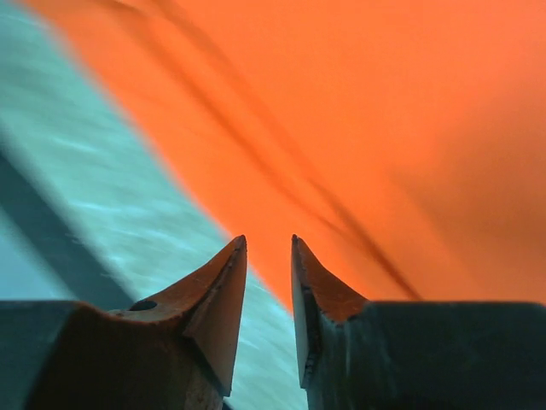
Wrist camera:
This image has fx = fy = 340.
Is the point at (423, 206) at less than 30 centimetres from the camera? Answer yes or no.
yes

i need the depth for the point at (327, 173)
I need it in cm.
The point at (327, 173) sits about 24.7 centimetres away.

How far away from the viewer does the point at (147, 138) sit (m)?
About 0.307 metres from the camera.

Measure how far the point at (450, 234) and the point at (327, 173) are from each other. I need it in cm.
My estimate is 9.5 centimetres.

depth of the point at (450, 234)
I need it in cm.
The point at (450, 234) sits about 23.0 centimetres away.

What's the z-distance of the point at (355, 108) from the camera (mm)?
222 millimetres, roughly.

